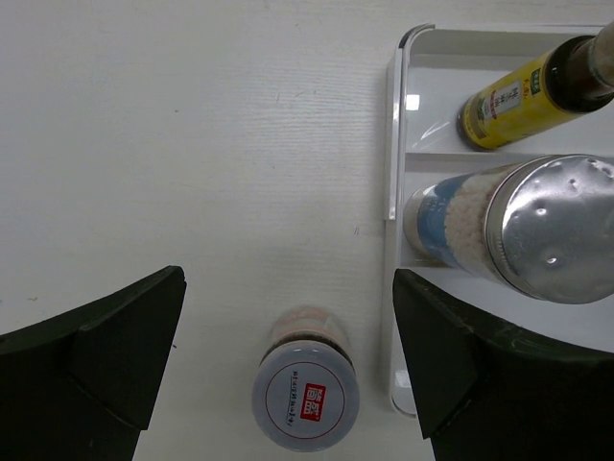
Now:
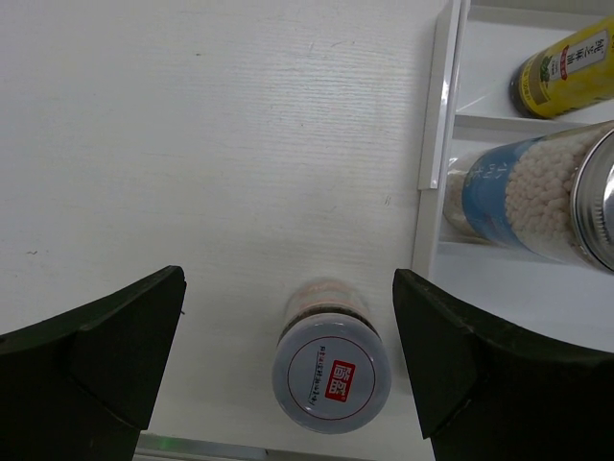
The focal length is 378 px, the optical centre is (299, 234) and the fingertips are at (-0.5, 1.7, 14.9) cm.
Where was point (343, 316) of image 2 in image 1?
[313, 342]
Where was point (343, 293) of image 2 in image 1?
[319, 319]
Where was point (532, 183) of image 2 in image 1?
[460, 218]
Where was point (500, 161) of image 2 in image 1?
[441, 196]
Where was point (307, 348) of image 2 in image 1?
[282, 373]
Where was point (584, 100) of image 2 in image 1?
[515, 135]
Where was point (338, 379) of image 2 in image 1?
[311, 401]
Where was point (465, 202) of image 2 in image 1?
[420, 231]
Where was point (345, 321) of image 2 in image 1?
[315, 347]
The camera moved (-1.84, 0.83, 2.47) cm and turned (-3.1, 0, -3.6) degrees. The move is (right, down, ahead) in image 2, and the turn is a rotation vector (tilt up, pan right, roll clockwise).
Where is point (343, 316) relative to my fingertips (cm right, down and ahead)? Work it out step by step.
In image 1: (313, 342)
Lens distortion: small
Corrected for the turn = (313, 342) rotated by (3.1, 0, 3.6) degrees = (307, 321)
Disparity in x = 307 − 343 = -36 px
Pixels from centre = 307 − 299 = 8 px
Depth = (focal length × move right − pixels from centre × move ahead) ÷ disparity = (378 × (-1.84) − 8 × 2.47) ÷ (-36) = (-695.52 − 19.76) ÷ (-36) = -715.28 ÷ (-36) = 19.9 cm
Right of the camera = (x − centre x) × depth ÷ focal length = (343 − 299) × 19.9 ÷ 378 = 2.3 cm
Down from the camera = (y − centre y) × depth ÷ focal length = (316 − 234) × 19.9 ÷ 378 = 4.3 cm
Offset = (right, down, depth) − fingertips = (2.3, 4.3, 19.9) − (-0.5, 1.7, 14.9) = (2.8, 2.6, 5.0) cm
Would the fingertips close on that exact spot? no
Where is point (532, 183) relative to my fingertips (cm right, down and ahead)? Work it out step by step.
In image 1: (460, 218)
Lens distortion: small
Corrected for the turn = (460, 218) rotated by (3.1, 0, 3.6) degrees = (462, 208)
Disparity in x = 462 − 532 = -70 px
Pixels from centre = 462 − 299 = 163 px
Depth = (focal length × move right − pixels from centre × move ahead) ÷ disparity = (378 × (-1.84) − 163 × 2.47) ÷ (-70) = (-695.52 − 402.61) ÷ (-70) = -1098.13 ÷ (-70) = 15.7 cm
Right of the camera = (x − centre x) × depth ÷ focal length = (532 − 299) × 15.7 ÷ 378 = 9.7 cm
Down from the camera = (y − centre y) × depth ÷ focal length = (183 − 234) × 15.7 ÷ 378 = -2.1 cm
Offset = (right, down, depth) − fingertips = (9.7, -2.1, 15.7) − (-0.5, 1.7, 14.9) = (10.2, -3.8, 0.8) cm
Would the fingertips close on that exact spot? no
